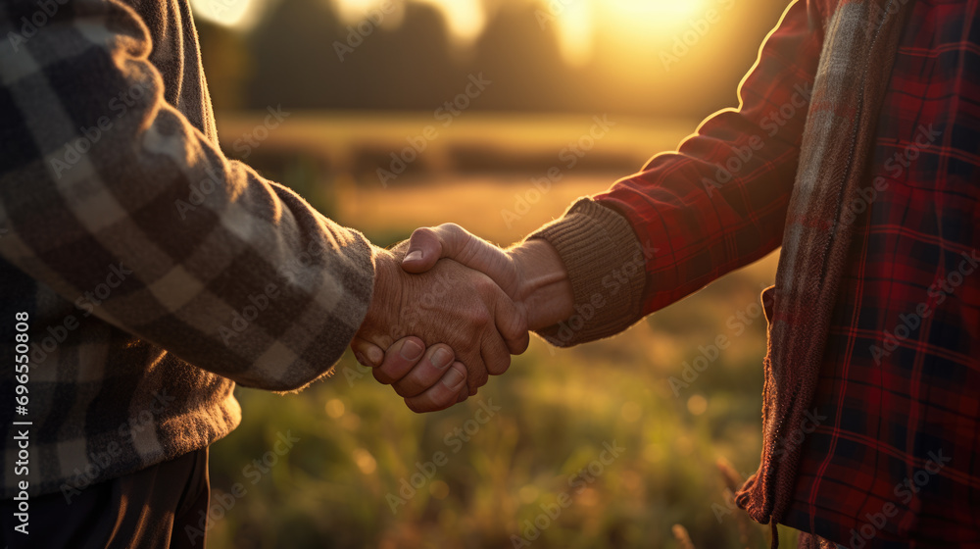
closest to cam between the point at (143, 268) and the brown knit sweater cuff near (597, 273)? The point at (143, 268), it seems.
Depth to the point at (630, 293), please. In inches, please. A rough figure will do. Somewhere near 24 in.
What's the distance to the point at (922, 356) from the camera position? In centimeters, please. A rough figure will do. 43 cm or so.
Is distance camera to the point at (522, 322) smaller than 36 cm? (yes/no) No.
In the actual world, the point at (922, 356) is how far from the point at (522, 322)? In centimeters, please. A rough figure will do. My estimate is 28 cm.
